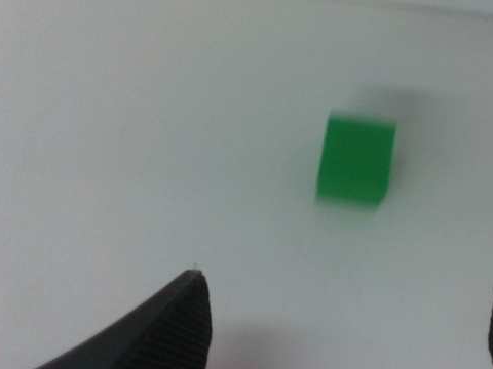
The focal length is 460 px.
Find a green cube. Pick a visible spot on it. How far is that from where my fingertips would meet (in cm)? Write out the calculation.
Where the fingertips would meet: pixel (345, 311), depth ≈ 11.9 cm
Green cube: pixel (358, 142), depth ≈ 32.4 cm
Ahead = object depth - fingertip depth = 32.4 - 11.9 = 20.5 cm
Right of the fingertips ≈ 2.2 cm
Down from the fingertips ≈ -6.3 cm
Total distance = √(ahead² + right² + down²) = √(20.5² + 2.2² + (-6.3)²) = 21.6 cm
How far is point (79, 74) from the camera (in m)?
0.380
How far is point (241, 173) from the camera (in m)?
0.366
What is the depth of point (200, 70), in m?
0.389
